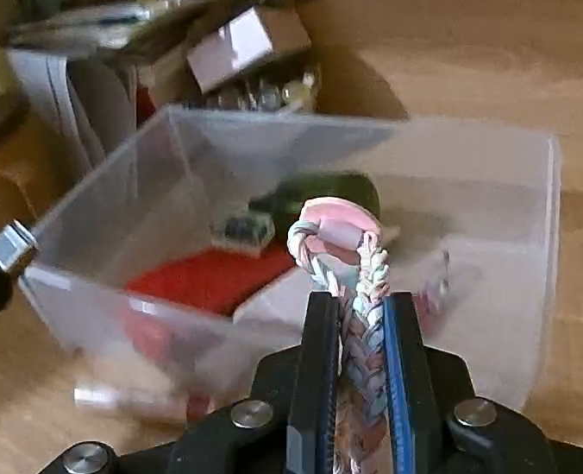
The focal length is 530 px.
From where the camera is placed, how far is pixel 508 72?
1.199 ft

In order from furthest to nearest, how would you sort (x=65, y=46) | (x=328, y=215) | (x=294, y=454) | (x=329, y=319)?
(x=65, y=46), (x=328, y=215), (x=329, y=319), (x=294, y=454)

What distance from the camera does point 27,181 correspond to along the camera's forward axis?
0.299 m

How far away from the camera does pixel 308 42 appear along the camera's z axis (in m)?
0.410

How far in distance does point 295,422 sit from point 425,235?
263 millimetres

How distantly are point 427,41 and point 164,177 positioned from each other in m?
0.221

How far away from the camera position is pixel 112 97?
37.6 centimetres

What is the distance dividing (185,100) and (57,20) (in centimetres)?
13.6

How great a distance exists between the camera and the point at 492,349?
251mm

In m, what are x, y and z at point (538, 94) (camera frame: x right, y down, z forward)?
(0.188, -0.107, 0.365)

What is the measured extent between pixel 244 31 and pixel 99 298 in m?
0.225

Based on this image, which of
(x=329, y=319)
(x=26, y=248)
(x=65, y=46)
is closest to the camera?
(x=329, y=319)

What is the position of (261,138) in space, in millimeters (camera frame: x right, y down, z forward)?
(-19, -62, 335)

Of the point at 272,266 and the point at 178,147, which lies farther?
the point at 178,147

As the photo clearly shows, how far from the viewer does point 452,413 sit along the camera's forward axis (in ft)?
0.250

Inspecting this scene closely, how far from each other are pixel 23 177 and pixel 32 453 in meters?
0.163

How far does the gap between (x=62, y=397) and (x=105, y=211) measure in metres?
0.115

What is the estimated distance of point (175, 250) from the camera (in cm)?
36.2

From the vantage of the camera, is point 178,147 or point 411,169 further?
point 178,147

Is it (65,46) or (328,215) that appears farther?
(65,46)

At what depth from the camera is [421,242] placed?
0.322 m

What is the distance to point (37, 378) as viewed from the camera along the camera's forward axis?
29.2 cm

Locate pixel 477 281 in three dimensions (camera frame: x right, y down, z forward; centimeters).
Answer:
(10.4, 2.7, 28.9)
